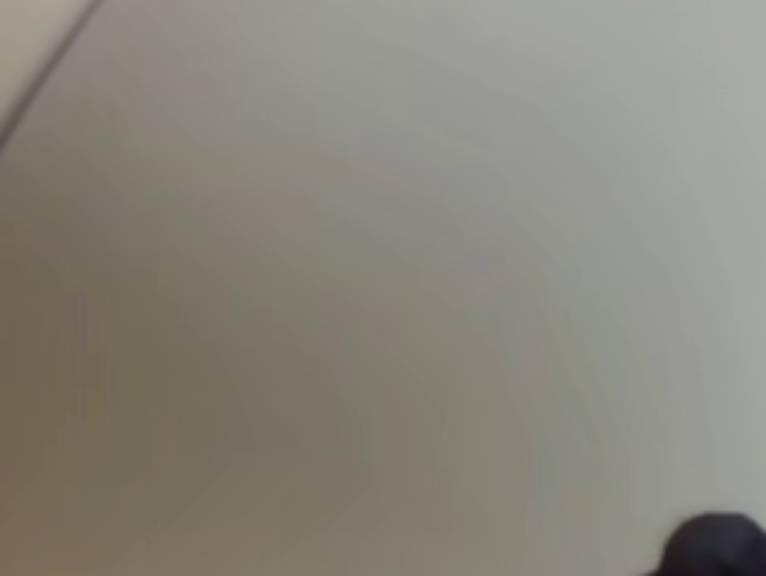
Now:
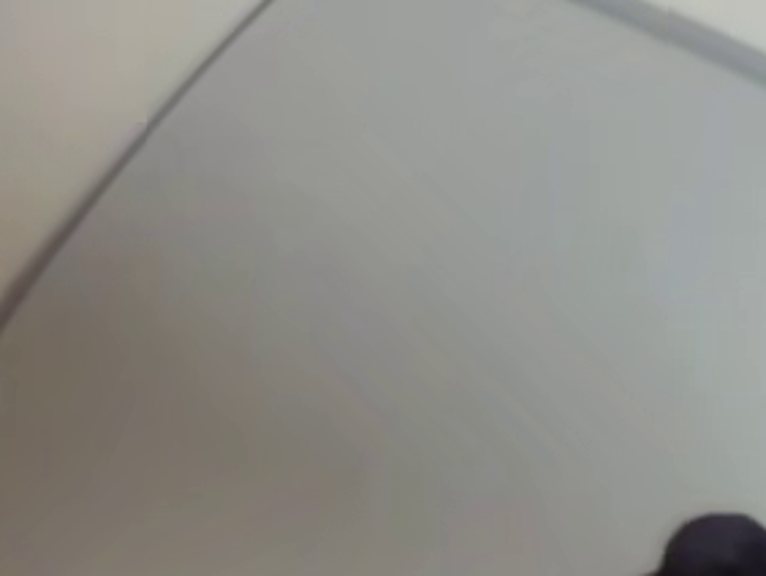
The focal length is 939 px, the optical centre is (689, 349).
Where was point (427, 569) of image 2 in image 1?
[517, 202]
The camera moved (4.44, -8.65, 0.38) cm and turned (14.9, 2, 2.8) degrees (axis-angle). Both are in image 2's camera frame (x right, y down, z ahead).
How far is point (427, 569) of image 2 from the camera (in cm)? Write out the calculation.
Same point in image 1: (517, 202)
Lens distortion: too large to triangulate
Depth by eye ~ 65.1 cm
